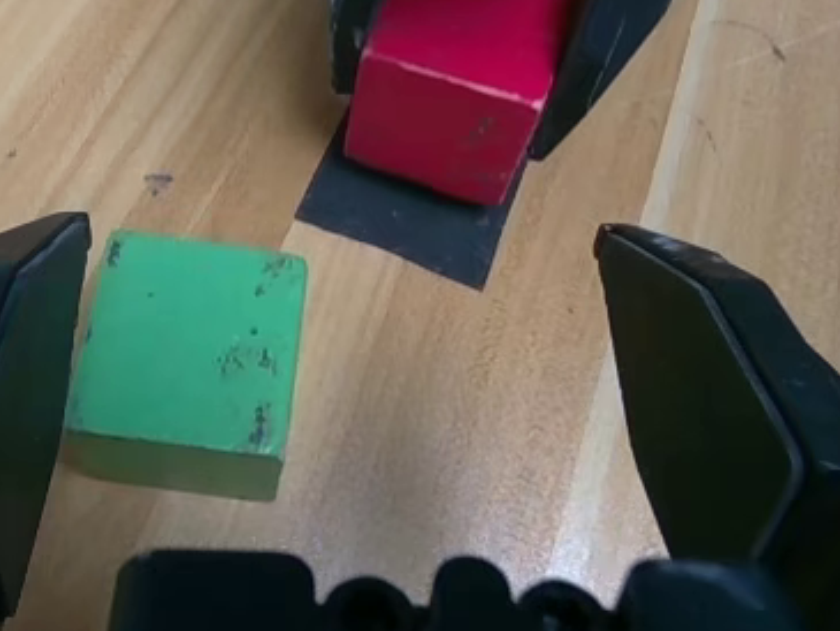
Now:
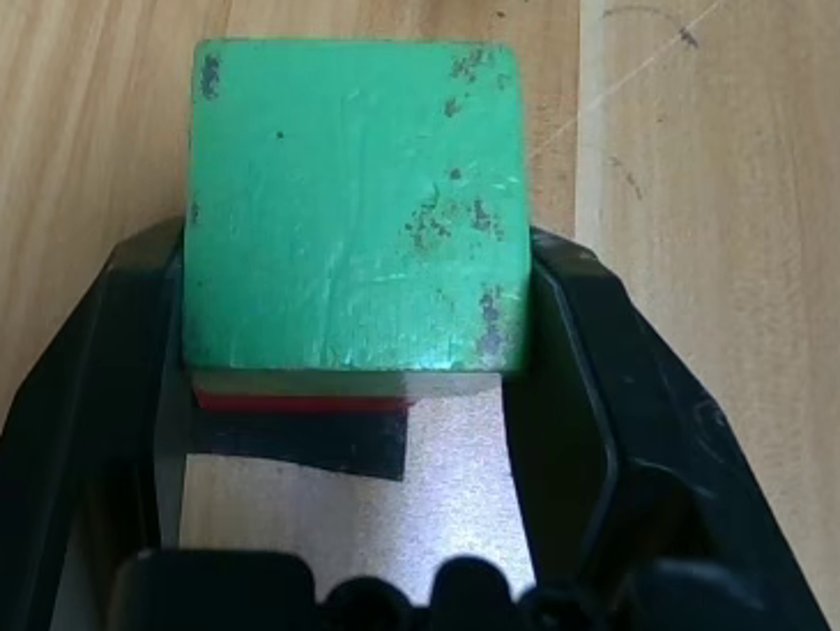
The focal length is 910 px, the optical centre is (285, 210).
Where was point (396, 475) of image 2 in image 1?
[479, 284]
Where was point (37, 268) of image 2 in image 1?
[236, 85]
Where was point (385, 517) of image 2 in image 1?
[462, 313]
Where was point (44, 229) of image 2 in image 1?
[248, 62]
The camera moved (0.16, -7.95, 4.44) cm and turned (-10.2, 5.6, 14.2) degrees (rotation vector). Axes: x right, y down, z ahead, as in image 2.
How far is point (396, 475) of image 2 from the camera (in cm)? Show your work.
In image 1: (479, 284)
Lens distortion: small
Corrected for the turn = (479, 284) rotated by (10.2, -5.6, -14.2) degrees = (381, 85)
Parallax in y = 85 − 475 = -390 px
Pixels from centre = 85 − 210 = -125 px
Depth = (focal length × move down − pixels from centre × move ahead) / parallax = (910 × (-7.95) − (-125) × 4.44) / (-390) = (-7234.5 − (-555)) / (-390) = -6679.5 / (-390) = 17.1 cm
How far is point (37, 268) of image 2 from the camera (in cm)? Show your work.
In image 1: (236, 85)
Lens distortion: small
Corrected for the turn = (236, 85) rotated by (10.2, -5.6, -14.2) degrees = (91, -59)
Parallax in y = -59 − 268 = -327 px
Pixels from centre = -59 − 210 = -269 px
Depth = (focal length × move down − pixels from centre × move ahead) / parallax = (910 × (-7.95) − (-269) × 4.44) / (-327) = (-7234.5 − (-1194.36)) / (-327) = -6040.14 / (-327) = 18.5 cm
